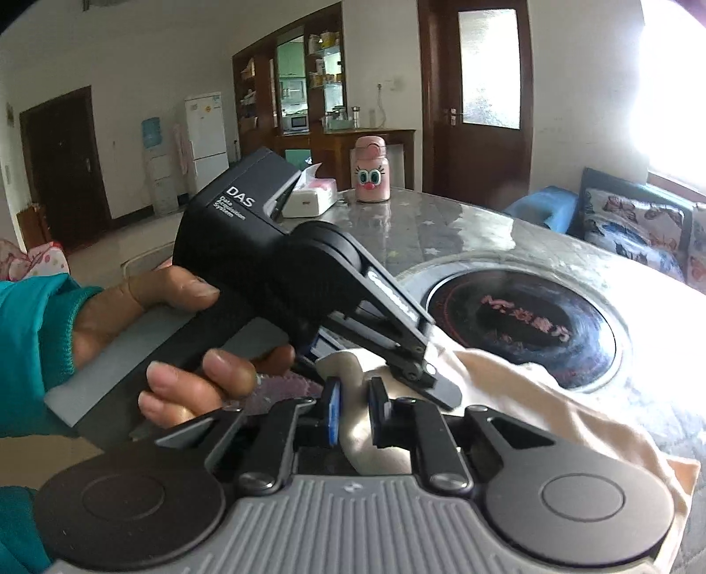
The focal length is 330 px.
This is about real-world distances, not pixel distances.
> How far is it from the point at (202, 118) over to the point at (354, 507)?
~443.0 cm
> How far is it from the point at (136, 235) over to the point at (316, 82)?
~273.7 cm
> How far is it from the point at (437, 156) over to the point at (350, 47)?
~131.9 cm
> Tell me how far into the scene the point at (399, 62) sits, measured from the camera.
Close to 204.3 cm.
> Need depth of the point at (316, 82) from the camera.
That's 287.1 cm.
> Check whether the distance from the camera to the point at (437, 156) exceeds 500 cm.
no
